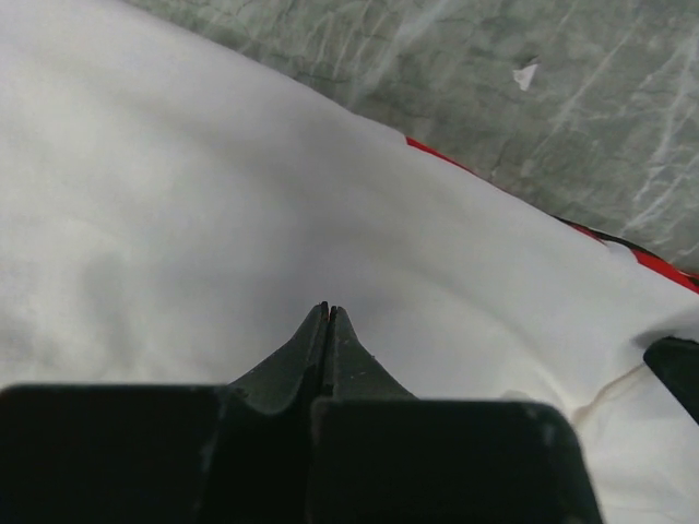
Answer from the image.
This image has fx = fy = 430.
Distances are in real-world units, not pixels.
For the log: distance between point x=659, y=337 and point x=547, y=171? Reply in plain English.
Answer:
Going straight from point x=659, y=337 to point x=547, y=171 covers 95 mm.
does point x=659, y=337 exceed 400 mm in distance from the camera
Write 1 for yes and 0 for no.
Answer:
0
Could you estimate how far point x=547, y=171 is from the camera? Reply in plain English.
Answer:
Point x=547, y=171 is at a depth of 183 mm.
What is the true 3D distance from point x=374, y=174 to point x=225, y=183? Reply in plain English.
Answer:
The vector from point x=374, y=174 to point x=225, y=183 has a length of 47 mm.
